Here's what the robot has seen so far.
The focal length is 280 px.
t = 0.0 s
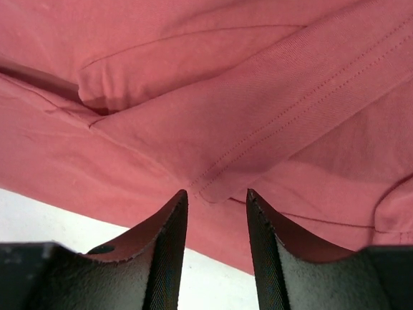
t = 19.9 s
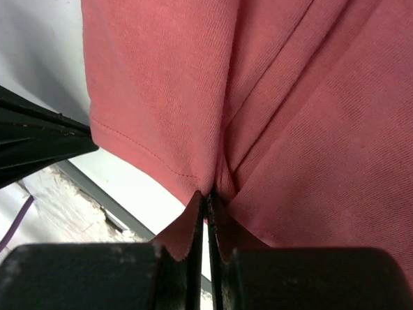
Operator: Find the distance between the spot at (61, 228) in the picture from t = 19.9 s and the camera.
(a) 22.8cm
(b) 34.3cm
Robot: b
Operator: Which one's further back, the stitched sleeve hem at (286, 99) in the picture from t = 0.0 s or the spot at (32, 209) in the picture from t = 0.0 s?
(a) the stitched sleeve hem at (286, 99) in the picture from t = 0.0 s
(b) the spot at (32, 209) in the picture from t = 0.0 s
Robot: b
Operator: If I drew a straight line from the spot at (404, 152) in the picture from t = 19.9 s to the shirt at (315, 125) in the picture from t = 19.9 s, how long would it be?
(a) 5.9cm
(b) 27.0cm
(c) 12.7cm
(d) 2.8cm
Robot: d
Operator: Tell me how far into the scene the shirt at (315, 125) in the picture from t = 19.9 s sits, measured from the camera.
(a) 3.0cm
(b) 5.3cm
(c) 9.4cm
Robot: c
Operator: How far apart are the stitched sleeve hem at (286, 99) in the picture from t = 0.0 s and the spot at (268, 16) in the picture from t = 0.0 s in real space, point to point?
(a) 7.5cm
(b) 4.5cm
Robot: b
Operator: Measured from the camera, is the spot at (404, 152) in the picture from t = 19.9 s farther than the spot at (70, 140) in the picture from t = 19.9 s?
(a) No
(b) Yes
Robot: a
